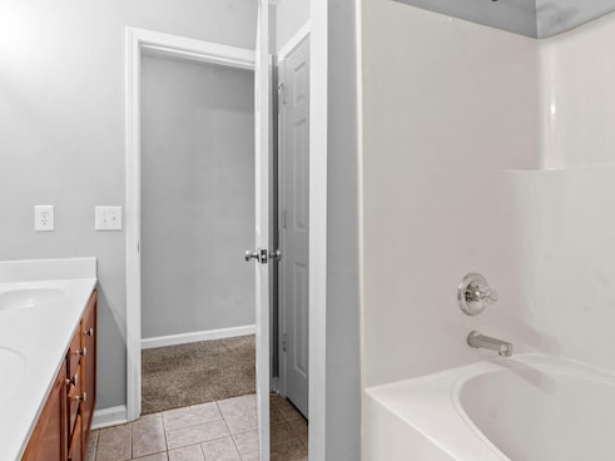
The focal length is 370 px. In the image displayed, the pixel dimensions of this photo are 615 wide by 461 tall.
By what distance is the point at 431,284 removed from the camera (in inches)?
50.9

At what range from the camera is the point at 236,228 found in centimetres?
336

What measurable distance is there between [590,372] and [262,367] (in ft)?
3.93

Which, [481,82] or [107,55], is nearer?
[481,82]

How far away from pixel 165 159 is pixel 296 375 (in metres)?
2.05

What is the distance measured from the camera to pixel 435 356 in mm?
1297

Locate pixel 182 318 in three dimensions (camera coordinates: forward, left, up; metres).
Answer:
(3.15, 1.10, -0.77)

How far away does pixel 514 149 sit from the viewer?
58.1 inches

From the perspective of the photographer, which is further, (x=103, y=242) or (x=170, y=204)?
(x=170, y=204)

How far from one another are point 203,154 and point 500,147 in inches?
96.0

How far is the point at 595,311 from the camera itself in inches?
53.1

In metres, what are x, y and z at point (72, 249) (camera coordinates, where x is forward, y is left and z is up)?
(1.86, 1.24, -0.10)

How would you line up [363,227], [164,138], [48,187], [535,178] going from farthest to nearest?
1. [164,138]
2. [48,187]
3. [535,178]
4. [363,227]

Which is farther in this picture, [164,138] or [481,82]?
[164,138]

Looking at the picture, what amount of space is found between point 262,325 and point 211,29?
177 centimetres

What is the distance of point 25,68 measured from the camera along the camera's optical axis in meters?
1.74

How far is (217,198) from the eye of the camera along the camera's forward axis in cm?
327

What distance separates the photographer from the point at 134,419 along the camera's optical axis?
1967 millimetres

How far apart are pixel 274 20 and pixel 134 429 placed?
2.59 meters

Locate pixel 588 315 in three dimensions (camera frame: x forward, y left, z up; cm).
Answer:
(137, -99, -30)

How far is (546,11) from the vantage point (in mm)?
1550

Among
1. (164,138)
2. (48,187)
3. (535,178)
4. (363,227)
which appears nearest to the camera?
(363,227)

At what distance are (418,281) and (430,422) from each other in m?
0.43
